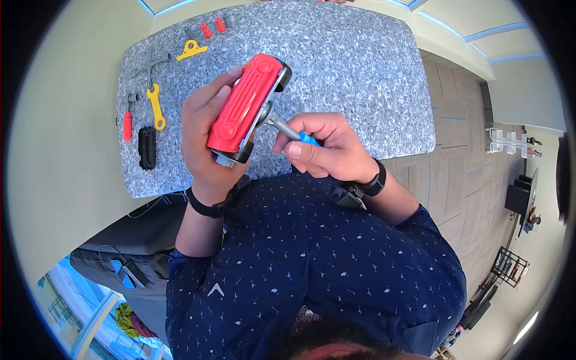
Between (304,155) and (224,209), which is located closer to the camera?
(304,155)

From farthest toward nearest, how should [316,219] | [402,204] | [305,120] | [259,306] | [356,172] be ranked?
[402,204], [316,219], [356,172], [305,120], [259,306]

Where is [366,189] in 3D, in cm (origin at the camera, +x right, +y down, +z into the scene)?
(11.8, 1.8, 26.6)

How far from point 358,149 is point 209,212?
0.755ft

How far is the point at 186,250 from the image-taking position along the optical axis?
299 mm

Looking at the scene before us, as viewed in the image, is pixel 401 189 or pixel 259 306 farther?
pixel 401 189

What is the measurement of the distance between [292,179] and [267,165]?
0.078m

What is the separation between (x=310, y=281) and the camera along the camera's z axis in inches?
7.24

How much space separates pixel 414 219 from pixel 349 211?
160mm

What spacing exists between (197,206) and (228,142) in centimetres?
15.3

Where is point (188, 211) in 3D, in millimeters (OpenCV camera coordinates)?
(-182, 59, 292)

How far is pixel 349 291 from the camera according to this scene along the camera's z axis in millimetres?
169

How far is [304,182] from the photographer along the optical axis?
0.370 metres

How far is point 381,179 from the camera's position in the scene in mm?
261

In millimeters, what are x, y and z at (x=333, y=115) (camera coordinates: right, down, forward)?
(52, -75, 208)

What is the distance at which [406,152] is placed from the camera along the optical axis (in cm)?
46.9

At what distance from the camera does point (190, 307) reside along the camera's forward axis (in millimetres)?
176

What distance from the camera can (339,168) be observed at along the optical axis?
21.8 centimetres

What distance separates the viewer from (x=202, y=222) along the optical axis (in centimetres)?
28.9

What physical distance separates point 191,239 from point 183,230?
2.6 cm

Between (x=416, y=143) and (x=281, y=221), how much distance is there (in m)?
0.482

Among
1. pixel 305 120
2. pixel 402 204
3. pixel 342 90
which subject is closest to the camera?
pixel 305 120

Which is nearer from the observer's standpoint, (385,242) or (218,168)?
(218,168)
